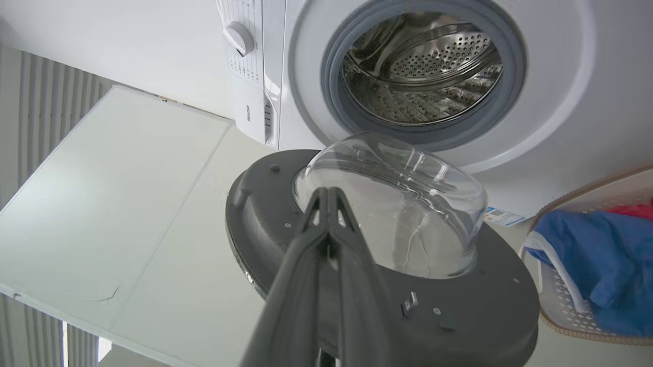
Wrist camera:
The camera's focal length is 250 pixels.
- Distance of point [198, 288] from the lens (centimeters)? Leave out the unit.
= 114
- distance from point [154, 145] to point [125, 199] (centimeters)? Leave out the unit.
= 34
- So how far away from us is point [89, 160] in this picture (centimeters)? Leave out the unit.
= 134
